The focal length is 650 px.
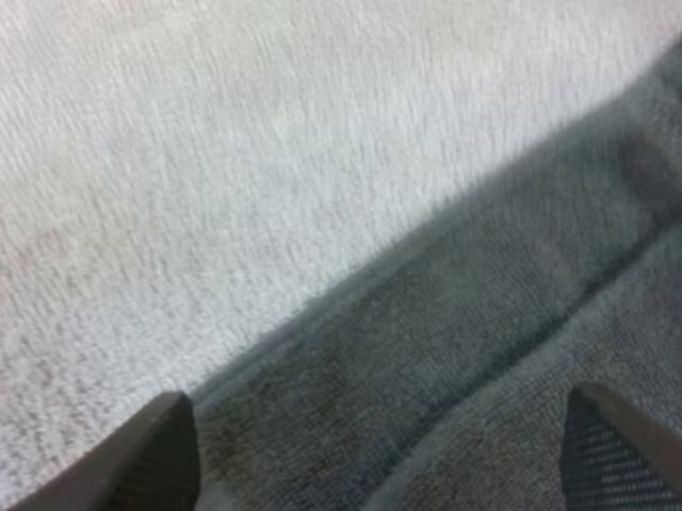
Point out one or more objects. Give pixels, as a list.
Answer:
- towel (480, 352)

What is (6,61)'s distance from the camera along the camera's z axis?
0.631ft

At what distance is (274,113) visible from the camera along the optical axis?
212 millimetres

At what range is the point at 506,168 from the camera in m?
0.229

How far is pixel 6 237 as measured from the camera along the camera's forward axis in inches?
7.06

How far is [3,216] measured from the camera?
181mm
